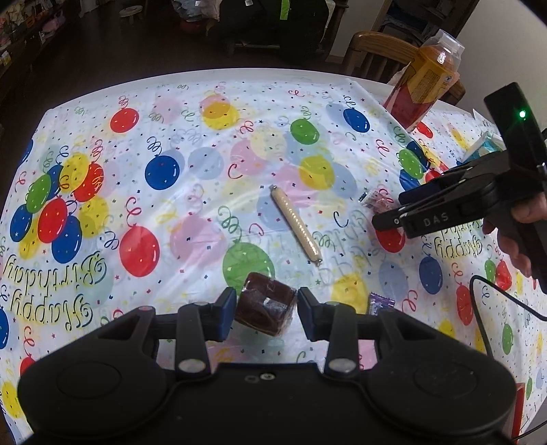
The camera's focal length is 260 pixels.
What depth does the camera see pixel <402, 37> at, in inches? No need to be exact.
85in

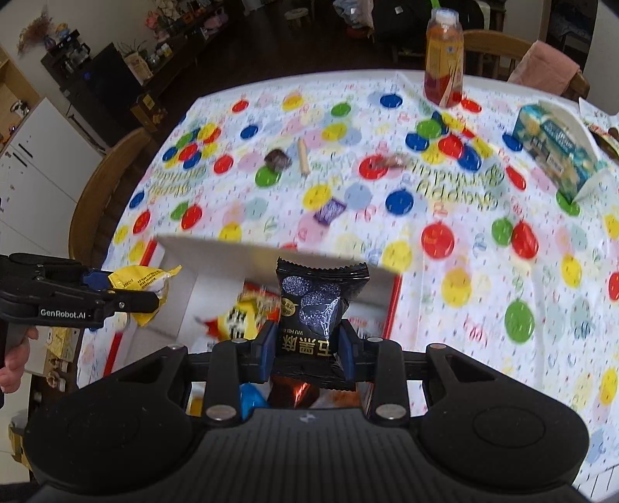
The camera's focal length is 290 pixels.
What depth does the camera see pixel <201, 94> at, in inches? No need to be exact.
82in

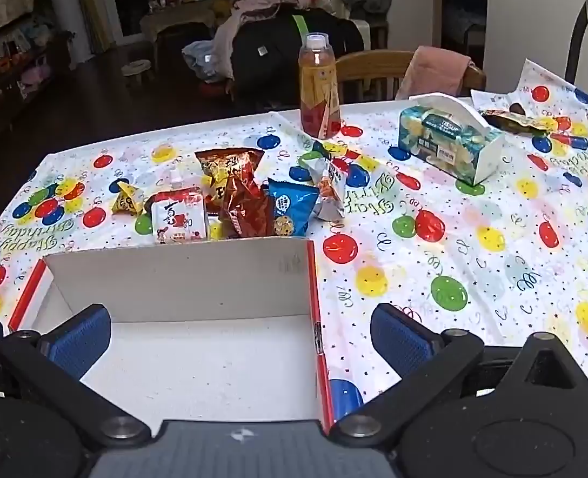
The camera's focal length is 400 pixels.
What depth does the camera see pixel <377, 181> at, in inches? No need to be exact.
23in

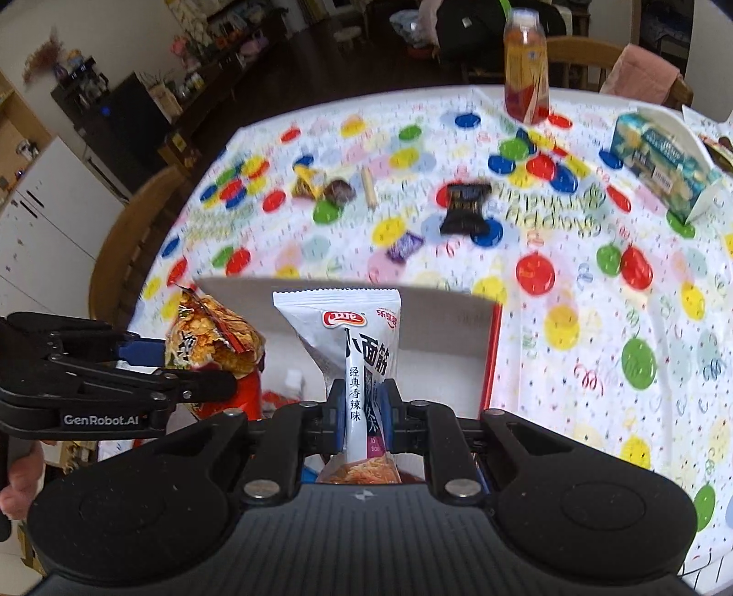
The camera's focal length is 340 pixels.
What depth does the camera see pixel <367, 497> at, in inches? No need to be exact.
2in

